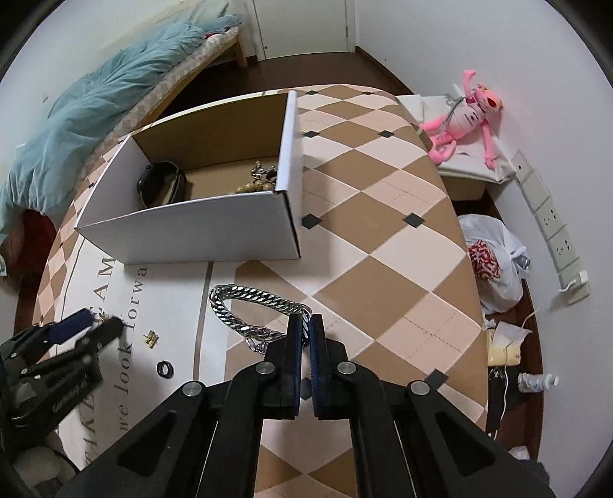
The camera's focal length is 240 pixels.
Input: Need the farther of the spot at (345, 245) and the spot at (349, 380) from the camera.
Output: It's the spot at (345, 245).
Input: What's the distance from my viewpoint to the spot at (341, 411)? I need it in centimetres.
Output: That's 6.1 cm.
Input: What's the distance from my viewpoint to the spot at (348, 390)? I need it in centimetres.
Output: Approximately 6.7 cm.
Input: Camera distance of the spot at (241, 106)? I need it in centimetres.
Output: 16.6 cm or so.
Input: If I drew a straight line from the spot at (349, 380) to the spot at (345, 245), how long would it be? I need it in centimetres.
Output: Close to 11.4 cm.
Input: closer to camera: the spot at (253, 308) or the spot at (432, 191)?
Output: The spot at (253, 308) is closest.
